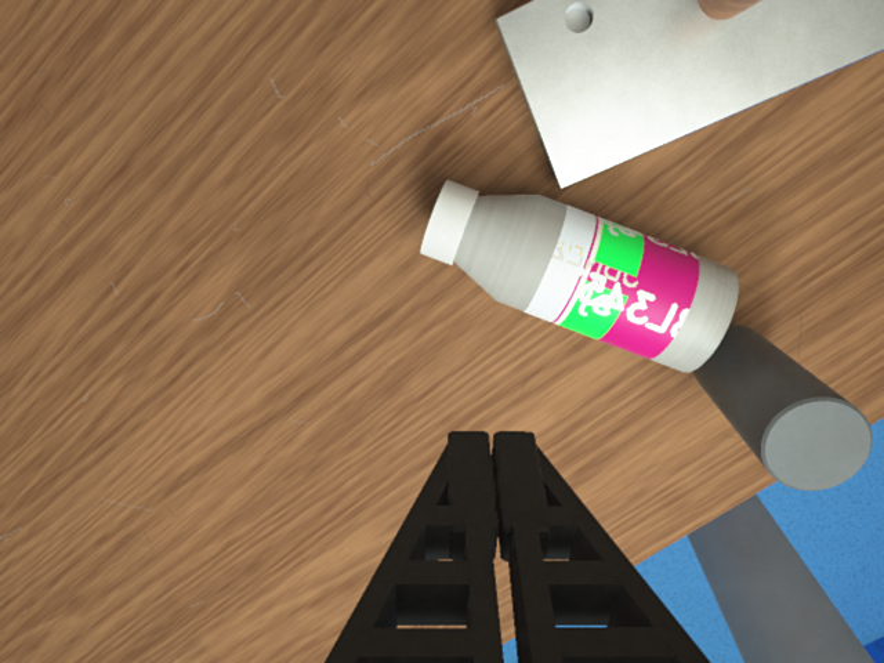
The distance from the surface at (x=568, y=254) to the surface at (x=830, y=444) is 4 inches.
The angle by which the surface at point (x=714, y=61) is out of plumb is 90°.
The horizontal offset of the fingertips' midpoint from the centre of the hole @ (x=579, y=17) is 4 inches.
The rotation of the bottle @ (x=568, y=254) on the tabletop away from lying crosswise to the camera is 20°.
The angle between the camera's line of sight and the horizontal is 72°.
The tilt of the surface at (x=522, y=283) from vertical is 67°.
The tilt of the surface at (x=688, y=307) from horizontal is 14°.
